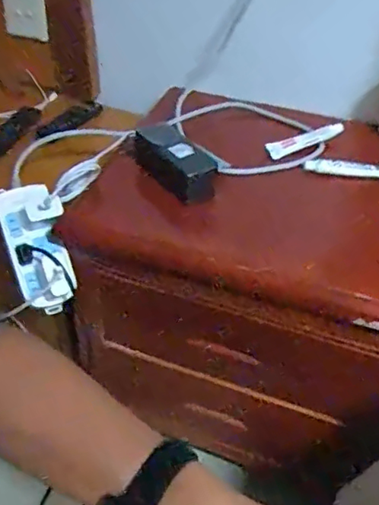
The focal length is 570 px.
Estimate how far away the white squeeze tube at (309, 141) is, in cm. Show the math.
Edges: (267, 152), (344, 128)
Physical size ≈ 12.3 cm
Size in pixels = √((344 − 267)² + (152 − 128)²) = 81 px
Depth = focal length × physical size ÷ size in pixels = 570 × 12.3 ÷ 81 = 86.6 cm
